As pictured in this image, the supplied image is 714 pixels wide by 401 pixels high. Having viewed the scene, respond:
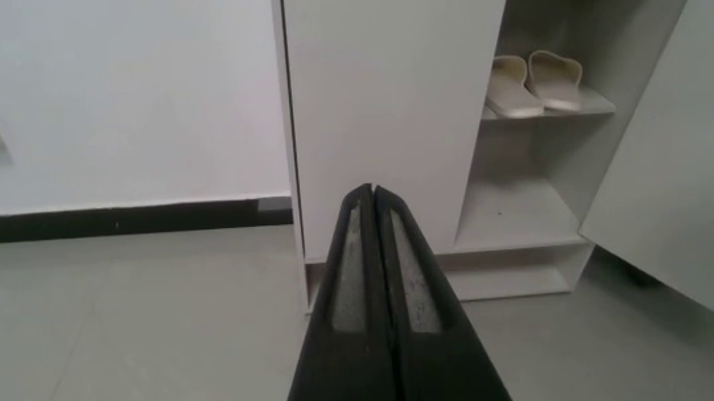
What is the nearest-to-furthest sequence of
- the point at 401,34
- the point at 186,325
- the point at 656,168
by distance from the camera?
the point at 401,34, the point at 656,168, the point at 186,325

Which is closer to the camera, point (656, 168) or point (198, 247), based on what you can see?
point (656, 168)

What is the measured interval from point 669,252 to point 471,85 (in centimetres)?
38.6

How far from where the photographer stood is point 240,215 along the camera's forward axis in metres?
0.904

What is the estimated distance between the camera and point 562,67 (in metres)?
0.699

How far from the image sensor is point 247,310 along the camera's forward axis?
2.484 feet

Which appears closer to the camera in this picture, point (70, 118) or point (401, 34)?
point (401, 34)

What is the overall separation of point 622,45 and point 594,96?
7.7cm

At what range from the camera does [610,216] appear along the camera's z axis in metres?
0.674

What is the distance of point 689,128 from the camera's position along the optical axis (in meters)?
0.555

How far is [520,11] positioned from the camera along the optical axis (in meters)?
0.754

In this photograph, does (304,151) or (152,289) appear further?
(152,289)

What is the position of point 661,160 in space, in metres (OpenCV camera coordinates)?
(0.400, -0.052, 0.591)

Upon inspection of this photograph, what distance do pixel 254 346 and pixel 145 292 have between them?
0.248 meters

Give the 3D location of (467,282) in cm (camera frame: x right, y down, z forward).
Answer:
(19.9, 15.0, 79.2)

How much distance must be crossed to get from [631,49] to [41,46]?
0.879 meters

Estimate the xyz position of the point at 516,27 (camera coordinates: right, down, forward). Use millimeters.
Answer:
(270, -295, 765)

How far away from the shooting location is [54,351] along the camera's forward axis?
68.6cm

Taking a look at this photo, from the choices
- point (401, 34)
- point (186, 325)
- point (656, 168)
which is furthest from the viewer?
point (186, 325)

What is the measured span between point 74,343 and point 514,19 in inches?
36.29

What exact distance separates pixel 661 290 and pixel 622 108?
39.6 centimetres

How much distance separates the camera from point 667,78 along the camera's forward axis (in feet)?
1.808

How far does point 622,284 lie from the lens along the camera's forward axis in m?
0.838
